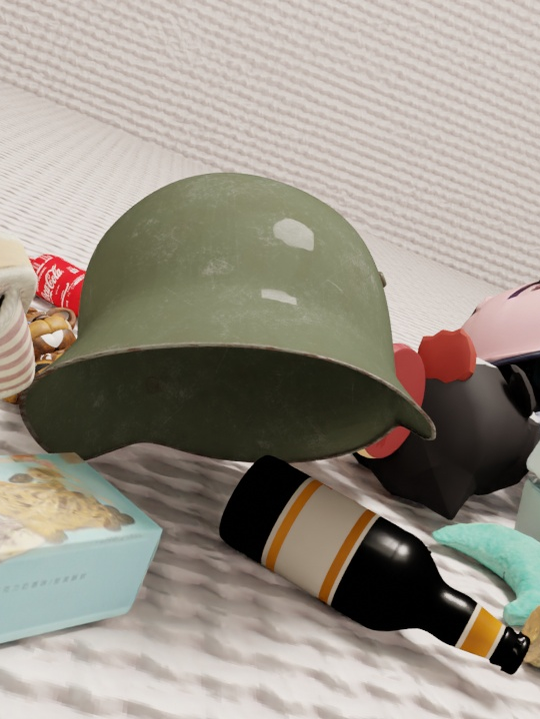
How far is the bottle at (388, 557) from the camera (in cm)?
52.4
